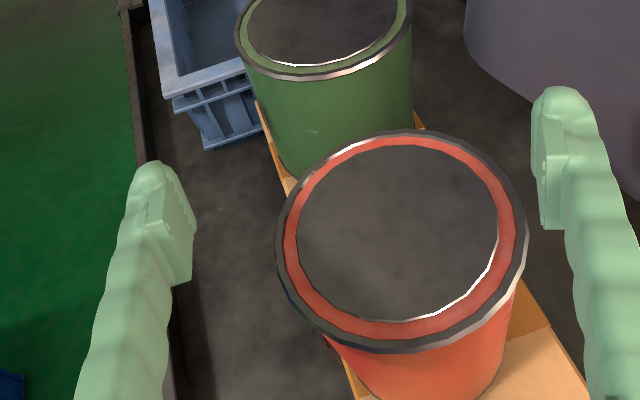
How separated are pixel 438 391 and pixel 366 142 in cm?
11.3

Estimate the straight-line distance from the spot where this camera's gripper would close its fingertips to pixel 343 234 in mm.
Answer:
26

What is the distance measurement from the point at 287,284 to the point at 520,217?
0.085m

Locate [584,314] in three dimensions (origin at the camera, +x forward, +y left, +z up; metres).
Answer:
(0.101, -0.056, -0.024)

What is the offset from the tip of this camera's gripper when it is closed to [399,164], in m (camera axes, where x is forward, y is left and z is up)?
(0.012, -0.020, 0.001)

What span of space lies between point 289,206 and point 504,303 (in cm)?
8.7

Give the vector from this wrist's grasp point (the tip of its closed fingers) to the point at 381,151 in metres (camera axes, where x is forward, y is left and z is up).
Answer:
(0.017, -0.014, 0.006)

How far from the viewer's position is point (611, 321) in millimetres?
83

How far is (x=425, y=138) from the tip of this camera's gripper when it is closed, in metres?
0.038

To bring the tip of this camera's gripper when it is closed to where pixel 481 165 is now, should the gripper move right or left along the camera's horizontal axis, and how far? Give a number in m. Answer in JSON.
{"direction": "right", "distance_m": 0.050}

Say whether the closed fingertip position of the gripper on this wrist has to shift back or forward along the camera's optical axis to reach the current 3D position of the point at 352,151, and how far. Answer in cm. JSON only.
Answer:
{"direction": "forward", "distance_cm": 2.4}

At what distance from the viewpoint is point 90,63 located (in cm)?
223.0

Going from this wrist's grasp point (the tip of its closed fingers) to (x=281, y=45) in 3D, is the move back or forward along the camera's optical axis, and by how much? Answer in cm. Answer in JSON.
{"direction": "forward", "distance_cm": 10.7}

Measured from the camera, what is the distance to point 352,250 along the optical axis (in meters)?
0.173

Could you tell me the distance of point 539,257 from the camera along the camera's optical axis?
0.382 meters

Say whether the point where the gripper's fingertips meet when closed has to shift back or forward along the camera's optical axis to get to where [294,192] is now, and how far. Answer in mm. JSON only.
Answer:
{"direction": "forward", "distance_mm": 19}

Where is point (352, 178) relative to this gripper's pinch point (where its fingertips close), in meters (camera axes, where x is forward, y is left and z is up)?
(0.014, -0.002, -0.005)

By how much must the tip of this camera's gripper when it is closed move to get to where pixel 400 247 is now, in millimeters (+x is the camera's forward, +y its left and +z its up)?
(-7, -18, -30)

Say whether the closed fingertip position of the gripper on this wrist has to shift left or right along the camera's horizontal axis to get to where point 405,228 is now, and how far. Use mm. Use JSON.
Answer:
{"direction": "right", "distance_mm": 20}

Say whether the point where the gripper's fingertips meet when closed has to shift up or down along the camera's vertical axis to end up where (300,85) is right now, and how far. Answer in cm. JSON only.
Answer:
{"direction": "up", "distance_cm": 5.2}
